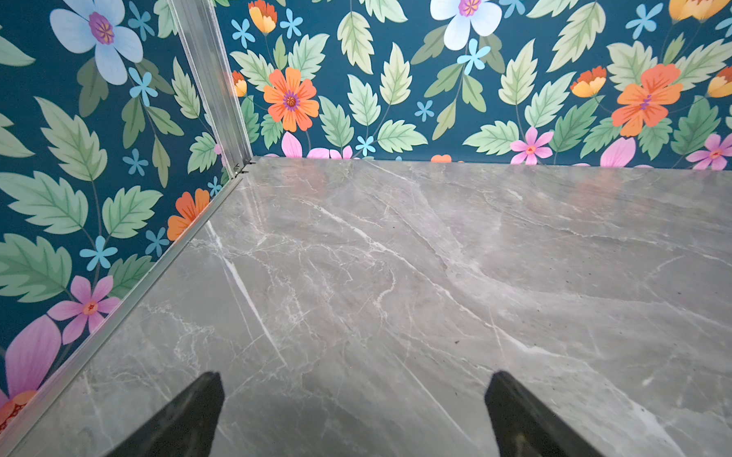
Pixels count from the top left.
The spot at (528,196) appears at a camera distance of 34.5 cm.
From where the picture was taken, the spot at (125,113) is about 30.0 cm away.
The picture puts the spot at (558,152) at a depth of 43.1 cm.
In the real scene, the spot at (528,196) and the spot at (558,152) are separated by 14.6 cm, point to point.
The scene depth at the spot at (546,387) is 18.2 cm.
